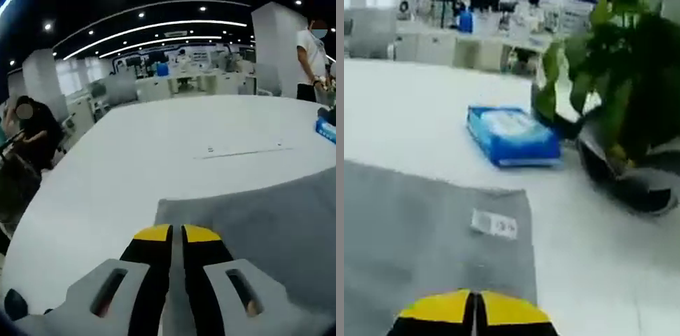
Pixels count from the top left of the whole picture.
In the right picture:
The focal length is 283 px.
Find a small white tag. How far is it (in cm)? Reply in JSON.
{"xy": [494, 224], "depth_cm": 28.1}
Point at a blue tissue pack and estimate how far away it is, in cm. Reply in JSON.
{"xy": [511, 136], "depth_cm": 39.1}
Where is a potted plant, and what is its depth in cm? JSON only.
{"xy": [657, 85], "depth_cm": 22.6}
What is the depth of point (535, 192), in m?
0.339
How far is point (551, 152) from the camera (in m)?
0.395
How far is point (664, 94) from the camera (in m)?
0.221
